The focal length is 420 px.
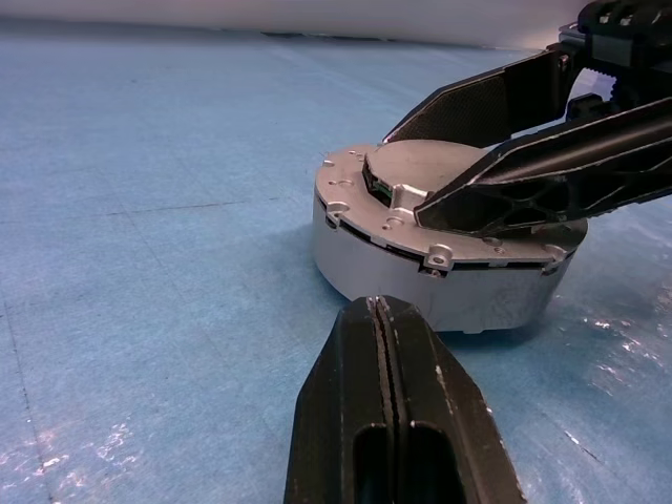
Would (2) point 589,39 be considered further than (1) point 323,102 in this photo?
No

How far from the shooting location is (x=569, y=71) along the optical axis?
0.151m

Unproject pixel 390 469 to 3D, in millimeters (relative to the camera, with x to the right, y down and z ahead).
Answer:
(8, 32, 61)

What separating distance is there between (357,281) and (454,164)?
5.4cm

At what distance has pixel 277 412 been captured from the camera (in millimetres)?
112

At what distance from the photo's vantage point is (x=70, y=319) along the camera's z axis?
126mm

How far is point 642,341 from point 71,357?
0.203 meters

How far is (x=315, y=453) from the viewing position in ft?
0.198

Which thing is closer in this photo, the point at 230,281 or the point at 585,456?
the point at 585,456

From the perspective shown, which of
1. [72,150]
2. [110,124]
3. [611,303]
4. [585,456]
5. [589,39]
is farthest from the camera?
[110,124]

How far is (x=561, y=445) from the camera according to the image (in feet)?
0.388

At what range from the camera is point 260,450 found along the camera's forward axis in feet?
0.337

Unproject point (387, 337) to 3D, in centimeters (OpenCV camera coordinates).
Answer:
(1.0, 1.5, 7.6)

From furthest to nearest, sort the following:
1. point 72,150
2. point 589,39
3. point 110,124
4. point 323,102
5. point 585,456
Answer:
point 323,102
point 110,124
point 72,150
point 589,39
point 585,456

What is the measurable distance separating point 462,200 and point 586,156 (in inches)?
1.21

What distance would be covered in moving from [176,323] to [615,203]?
13.0 centimetres

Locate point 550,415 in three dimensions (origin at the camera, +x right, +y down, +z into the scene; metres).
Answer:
(0.067, 0.049, 0.126)

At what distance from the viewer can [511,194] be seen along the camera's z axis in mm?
109

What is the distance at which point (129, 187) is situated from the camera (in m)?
0.193

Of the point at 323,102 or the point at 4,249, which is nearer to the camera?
the point at 4,249

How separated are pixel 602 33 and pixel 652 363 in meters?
0.120

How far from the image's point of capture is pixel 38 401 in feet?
0.342

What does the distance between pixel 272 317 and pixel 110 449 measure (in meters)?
0.059
